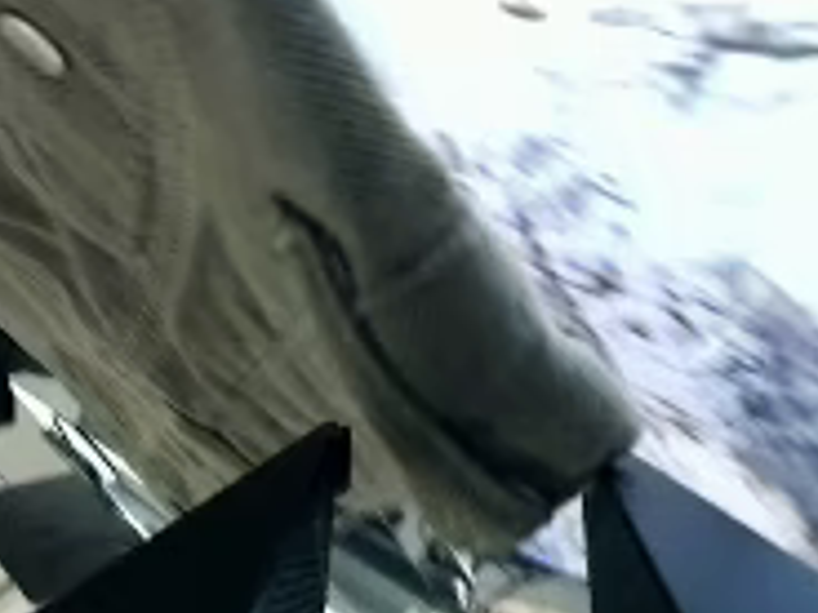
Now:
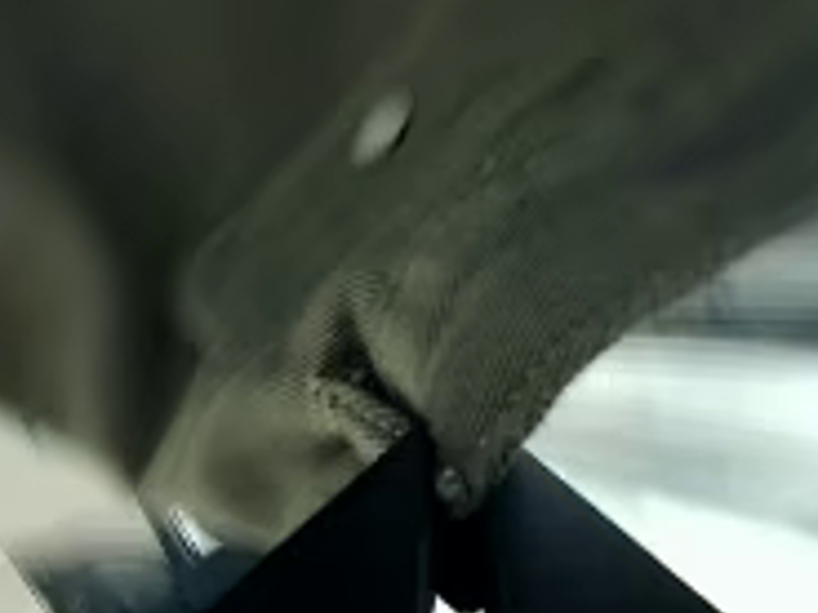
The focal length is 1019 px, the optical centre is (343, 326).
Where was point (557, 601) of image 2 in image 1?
on the gripper
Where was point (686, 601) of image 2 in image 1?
on the gripper
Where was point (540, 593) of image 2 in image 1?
on the gripper
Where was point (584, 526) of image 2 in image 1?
on the gripper
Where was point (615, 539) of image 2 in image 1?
on the gripper
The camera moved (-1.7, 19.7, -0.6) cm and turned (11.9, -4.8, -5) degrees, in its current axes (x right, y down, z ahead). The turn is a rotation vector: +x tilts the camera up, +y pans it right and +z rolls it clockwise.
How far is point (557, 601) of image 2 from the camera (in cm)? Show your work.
Match in image 1: it moves with the camera, so can't triangulate
Estimated depth ≈ 10.8 cm
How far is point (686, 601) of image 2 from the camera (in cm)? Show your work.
Match in image 1: it moves with the camera, so can't triangulate
Estimated depth ≈ 10.5 cm
